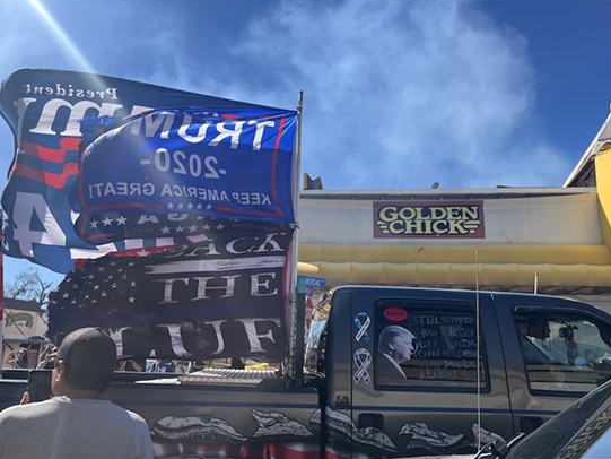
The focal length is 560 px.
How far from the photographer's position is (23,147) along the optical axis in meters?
4.67

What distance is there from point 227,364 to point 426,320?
2.43 m

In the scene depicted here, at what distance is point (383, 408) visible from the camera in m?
3.51

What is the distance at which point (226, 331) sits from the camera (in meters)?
4.16

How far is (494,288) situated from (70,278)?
11.4m

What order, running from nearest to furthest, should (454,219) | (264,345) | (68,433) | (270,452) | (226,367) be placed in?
(68,433) → (270,452) → (264,345) → (226,367) → (454,219)

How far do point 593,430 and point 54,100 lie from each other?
466 centimetres

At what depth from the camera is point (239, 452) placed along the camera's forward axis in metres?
3.41

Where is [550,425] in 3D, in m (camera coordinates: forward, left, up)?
(2.17, -0.95, -0.76)

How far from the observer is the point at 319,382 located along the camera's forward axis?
382 cm

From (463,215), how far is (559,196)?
106 inches

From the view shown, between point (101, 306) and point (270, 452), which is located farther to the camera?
point (101, 306)

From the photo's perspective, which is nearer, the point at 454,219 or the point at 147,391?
the point at 147,391

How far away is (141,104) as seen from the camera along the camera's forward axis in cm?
491

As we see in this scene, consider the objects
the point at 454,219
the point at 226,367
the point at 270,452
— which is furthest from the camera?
the point at 454,219

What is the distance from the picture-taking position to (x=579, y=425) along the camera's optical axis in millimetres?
1841

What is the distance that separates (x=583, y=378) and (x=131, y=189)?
352 cm

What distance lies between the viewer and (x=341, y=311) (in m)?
3.79

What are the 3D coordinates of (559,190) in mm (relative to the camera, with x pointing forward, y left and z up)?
(15493, -7077, 1085)

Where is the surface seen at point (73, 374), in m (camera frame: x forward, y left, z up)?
(1.96, 0.79, -0.50)

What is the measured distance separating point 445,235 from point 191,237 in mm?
11654

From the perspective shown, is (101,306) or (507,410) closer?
(507,410)

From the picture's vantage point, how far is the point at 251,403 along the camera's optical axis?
346 cm
